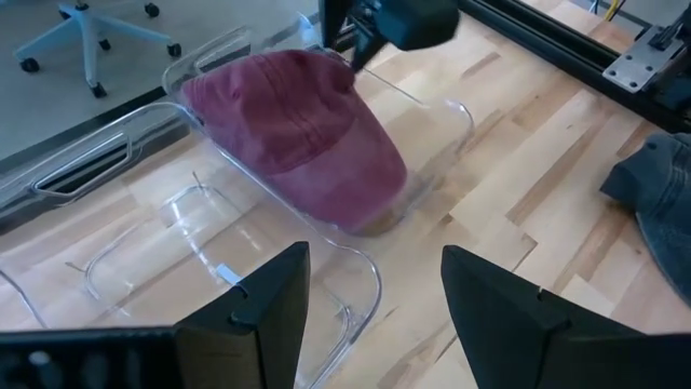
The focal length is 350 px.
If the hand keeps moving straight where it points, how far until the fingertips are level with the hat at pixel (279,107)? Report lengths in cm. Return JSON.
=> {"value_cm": 21.8}
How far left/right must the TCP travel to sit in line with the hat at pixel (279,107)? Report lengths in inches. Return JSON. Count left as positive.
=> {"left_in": 2.8}
